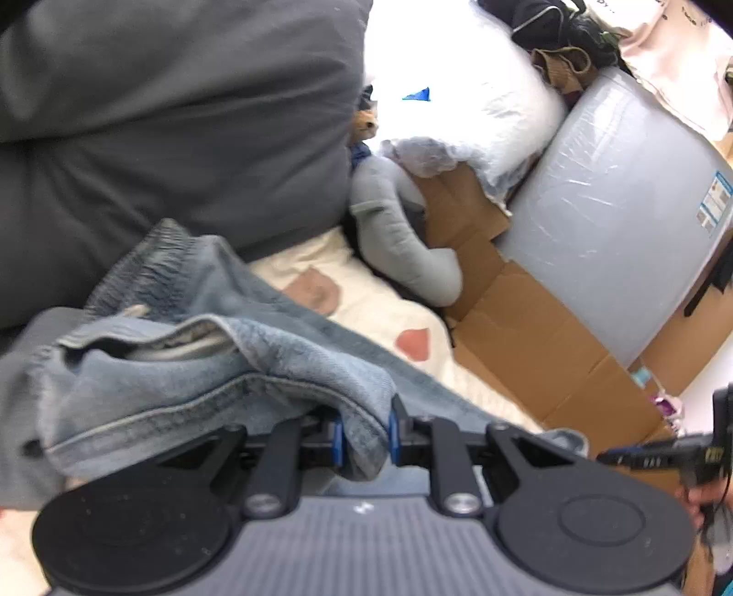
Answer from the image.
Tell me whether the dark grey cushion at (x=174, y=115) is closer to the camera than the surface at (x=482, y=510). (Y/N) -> N
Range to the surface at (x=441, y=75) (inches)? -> The surface at (x=441, y=75) has a depth from the camera of 23.8in.
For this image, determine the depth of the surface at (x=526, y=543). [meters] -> In camera coordinates, the surface at (x=526, y=543) has a depth of 0.045m.
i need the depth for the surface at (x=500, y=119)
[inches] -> Along the camera's viewing axis, the surface at (x=500, y=119) is 21.4in out.
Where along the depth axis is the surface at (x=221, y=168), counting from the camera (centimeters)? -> Along the camera's viewing axis, the surface at (x=221, y=168) is 34.7cm out.
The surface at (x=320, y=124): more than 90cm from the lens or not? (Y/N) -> N
